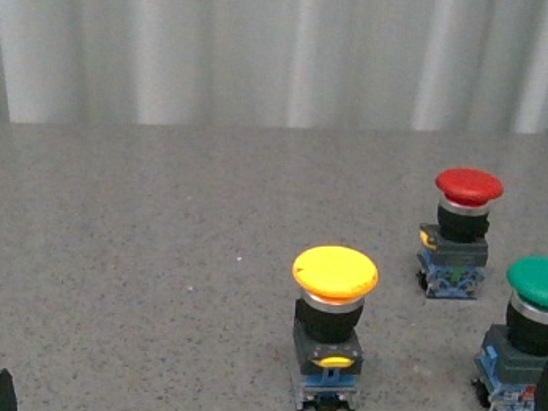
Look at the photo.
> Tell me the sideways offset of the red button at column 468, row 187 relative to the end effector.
right by 14.3 centimetres
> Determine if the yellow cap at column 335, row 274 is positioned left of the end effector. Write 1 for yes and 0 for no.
0
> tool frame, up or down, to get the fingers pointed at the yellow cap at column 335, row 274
down
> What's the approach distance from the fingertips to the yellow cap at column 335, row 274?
16.2 centimetres
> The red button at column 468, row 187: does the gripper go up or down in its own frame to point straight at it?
down
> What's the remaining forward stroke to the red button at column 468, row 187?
25.7 centimetres
